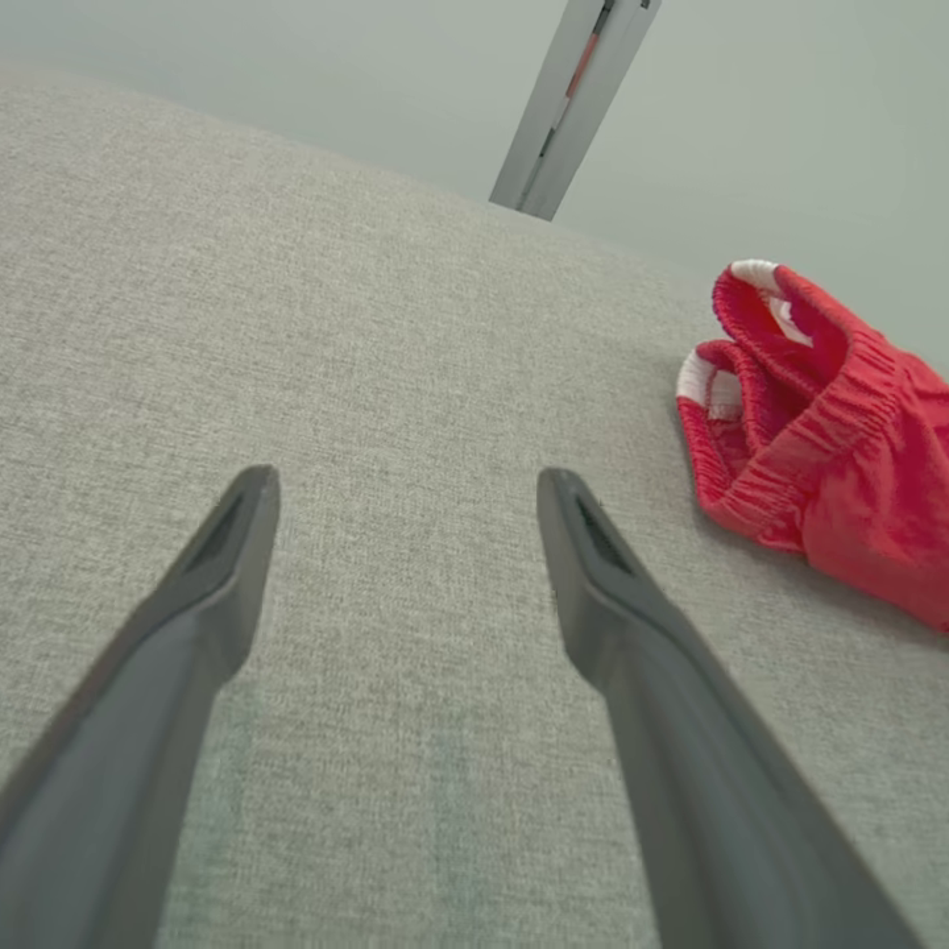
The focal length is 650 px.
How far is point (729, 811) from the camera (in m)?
0.06
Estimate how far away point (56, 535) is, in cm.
15.0
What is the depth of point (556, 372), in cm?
25.4
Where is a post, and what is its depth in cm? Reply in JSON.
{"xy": [574, 92], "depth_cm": 61.1}
